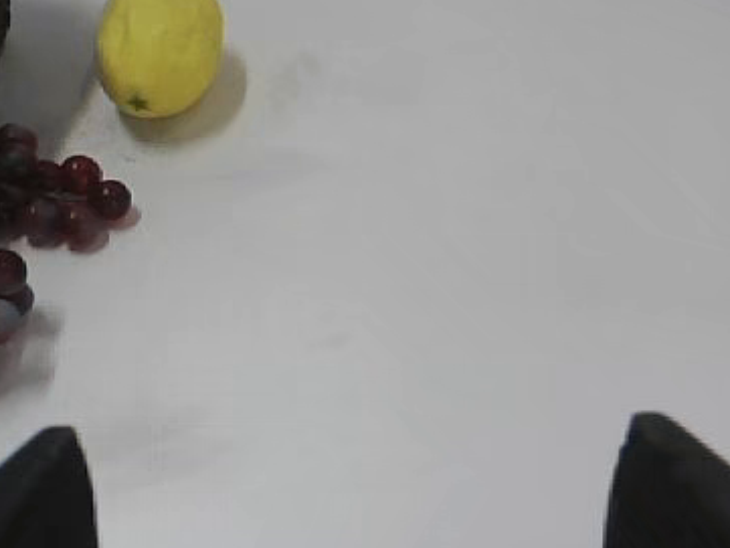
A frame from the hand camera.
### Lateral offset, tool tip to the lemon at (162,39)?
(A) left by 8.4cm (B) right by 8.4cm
A

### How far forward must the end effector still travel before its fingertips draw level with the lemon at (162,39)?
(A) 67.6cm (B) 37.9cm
B

